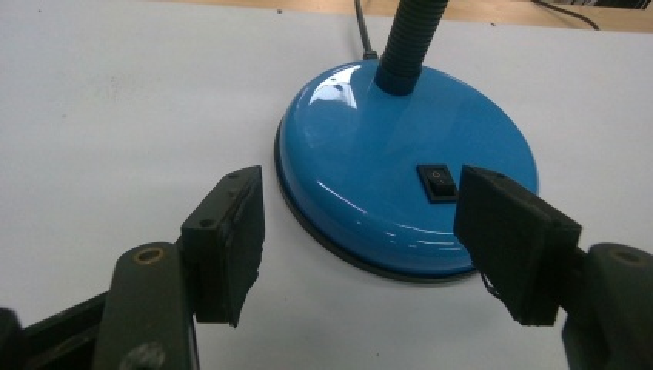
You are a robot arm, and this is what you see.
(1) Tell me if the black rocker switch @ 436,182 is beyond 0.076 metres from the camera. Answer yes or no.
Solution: Yes.
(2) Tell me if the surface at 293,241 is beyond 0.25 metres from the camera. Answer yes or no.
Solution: No.
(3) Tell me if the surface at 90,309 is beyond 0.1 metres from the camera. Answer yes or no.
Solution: No.
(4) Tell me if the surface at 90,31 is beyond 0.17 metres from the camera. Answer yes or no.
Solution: Yes.
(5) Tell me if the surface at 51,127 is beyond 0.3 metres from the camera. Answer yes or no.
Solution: No.
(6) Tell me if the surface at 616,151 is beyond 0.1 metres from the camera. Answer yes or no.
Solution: Yes.
